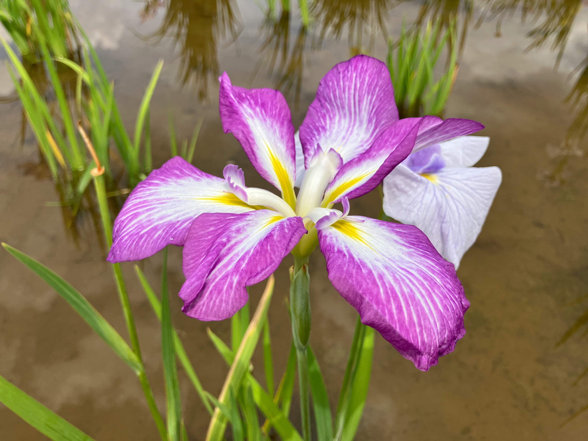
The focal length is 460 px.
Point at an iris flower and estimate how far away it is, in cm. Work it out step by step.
Pixel: (307, 217)
Endpoints: (146, 179), (451, 264)
Apparent span = √((451 - 146)² + (264 - 179)²) = 317 px
Physical span ≈ 14.0 cm
Depth = focal length × physical span / apparent span = 460 × 14.0 / 317 = 20.3 cm
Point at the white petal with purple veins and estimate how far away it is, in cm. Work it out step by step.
Pixel: (443, 204)
Endpoints: (384, 197), (489, 209)
Apparent span = √((489 - 384)² + (209 - 197)²) = 106 px
Physical span ≈ 5.1 cm
Depth = focal length × physical span / apparent span = 460 × 5.1 / 106 = 22.1 cm
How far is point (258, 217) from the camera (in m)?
0.203
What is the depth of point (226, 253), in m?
0.184
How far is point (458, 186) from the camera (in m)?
0.232
